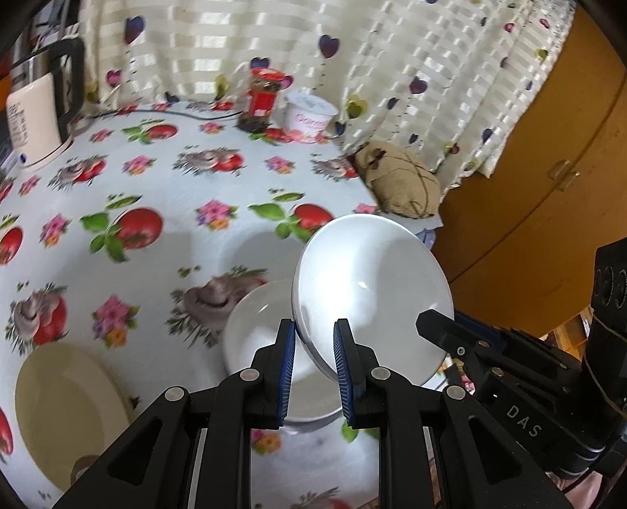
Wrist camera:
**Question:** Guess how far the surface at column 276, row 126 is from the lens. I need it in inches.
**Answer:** Approx. 20.0 inches

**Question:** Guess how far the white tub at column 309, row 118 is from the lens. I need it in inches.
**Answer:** Approx. 17.5 inches

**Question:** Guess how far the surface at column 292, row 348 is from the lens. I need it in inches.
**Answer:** Approx. 3.9 inches

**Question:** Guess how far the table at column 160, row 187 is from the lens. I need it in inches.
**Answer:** Approx. 11.6 inches

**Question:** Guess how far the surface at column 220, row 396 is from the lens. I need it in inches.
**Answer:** Approx. 2.5 inches

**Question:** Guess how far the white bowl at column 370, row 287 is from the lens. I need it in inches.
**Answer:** Approx. 7.1 inches

